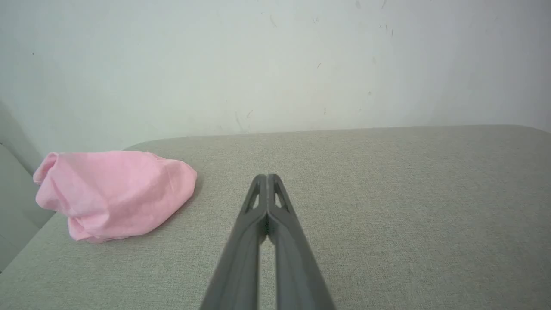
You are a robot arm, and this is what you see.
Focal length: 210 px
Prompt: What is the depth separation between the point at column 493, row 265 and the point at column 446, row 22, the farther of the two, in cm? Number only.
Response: 29.3

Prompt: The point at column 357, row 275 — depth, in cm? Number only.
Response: 21.8

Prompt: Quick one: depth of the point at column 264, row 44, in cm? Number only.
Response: 53.7

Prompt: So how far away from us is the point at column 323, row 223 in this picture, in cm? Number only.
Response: 26.6

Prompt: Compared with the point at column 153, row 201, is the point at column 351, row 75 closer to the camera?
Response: no

